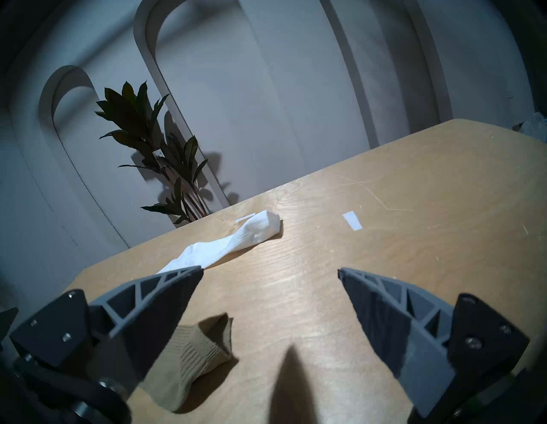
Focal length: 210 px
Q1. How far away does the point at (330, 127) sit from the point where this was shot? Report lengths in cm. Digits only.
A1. 154.0

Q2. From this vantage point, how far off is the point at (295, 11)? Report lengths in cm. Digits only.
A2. 119.7

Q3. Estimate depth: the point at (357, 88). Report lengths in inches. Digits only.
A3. 62.1

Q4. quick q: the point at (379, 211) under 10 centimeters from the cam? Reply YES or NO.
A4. NO

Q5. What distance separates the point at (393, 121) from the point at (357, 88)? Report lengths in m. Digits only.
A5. 0.433

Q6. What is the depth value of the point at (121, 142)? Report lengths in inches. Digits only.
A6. 50.8

